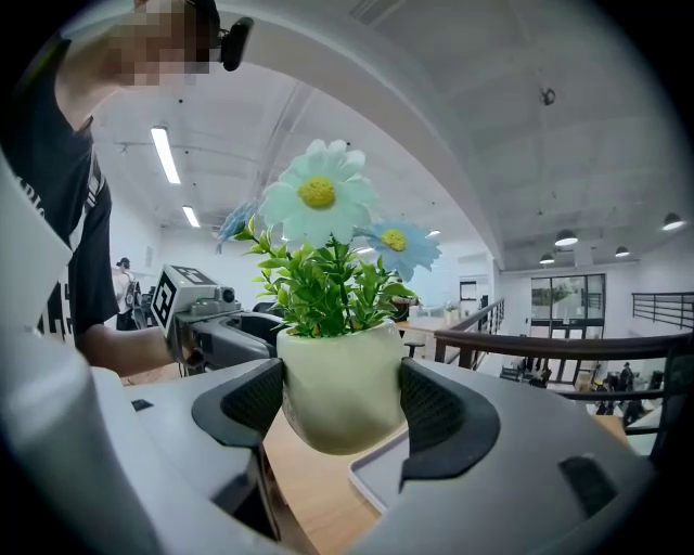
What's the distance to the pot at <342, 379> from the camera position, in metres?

0.073 m

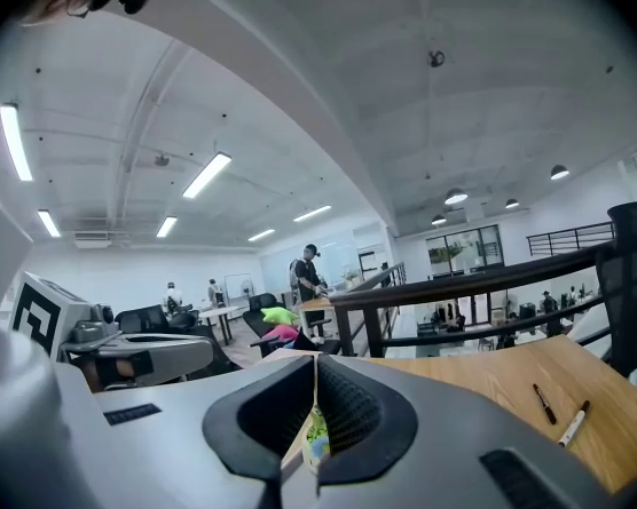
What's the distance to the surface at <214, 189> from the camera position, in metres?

3.862 m

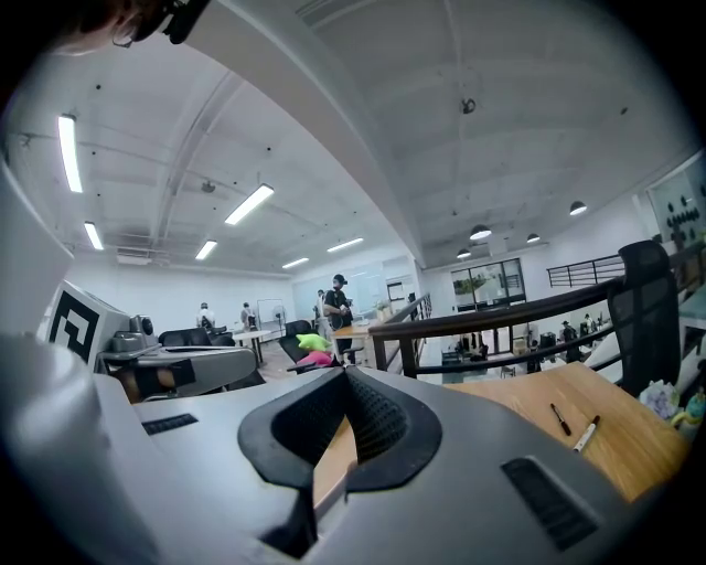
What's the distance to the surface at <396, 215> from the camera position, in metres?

2.078 m

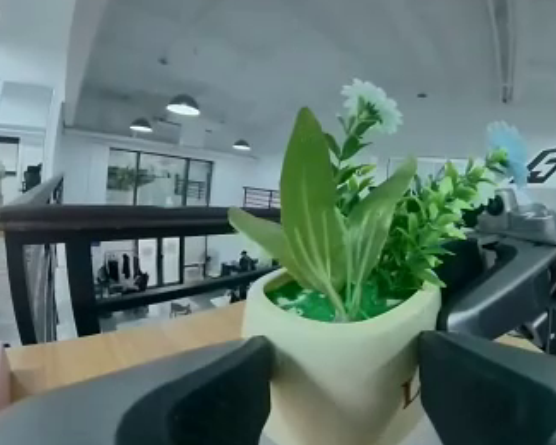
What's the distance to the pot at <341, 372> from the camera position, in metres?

0.086 m

